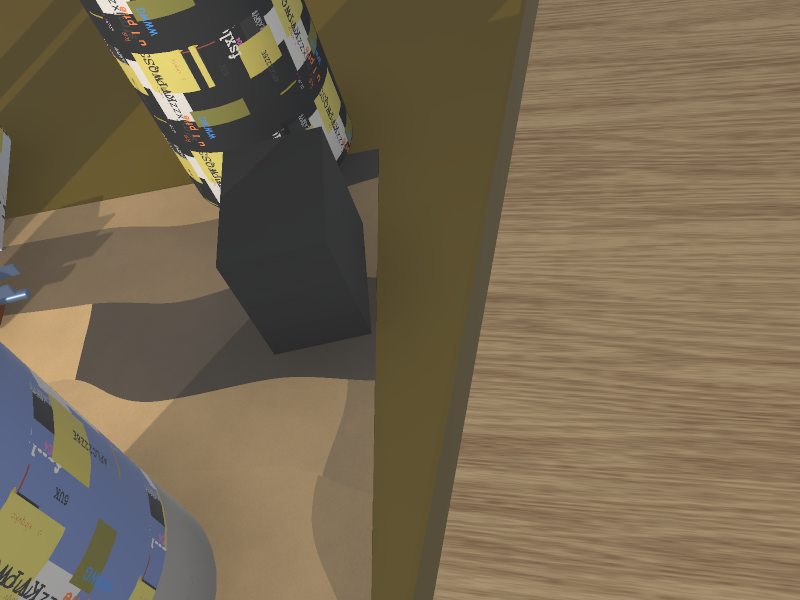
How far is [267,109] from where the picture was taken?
14.61 inches

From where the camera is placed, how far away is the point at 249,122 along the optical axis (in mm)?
372

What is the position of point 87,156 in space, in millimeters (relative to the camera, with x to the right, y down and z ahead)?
(-174, -80, 485)

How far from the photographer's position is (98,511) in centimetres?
24.7

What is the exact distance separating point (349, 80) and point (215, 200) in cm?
10.5

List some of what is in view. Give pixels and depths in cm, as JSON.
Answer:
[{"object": "block", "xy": [293, 242], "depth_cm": 31.9}]

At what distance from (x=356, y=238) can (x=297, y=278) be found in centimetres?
5.4

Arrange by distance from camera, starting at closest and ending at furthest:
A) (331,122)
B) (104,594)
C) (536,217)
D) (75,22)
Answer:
(104,594) → (331,122) → (75,22) → (536,217)

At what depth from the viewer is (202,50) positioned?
0.341 metres

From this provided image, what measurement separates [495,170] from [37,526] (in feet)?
0.847

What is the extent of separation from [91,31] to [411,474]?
39.7 centimetres

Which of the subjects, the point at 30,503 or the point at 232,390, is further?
the point at 232,390

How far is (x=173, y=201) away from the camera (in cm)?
44.3

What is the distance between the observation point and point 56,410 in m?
0.242

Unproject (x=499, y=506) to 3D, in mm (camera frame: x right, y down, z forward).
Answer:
(122, 254, 1070)

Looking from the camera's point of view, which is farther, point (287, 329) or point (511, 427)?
point (511, 427)

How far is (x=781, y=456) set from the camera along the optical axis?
1.020 meters

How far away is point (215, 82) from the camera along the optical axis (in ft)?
1.159
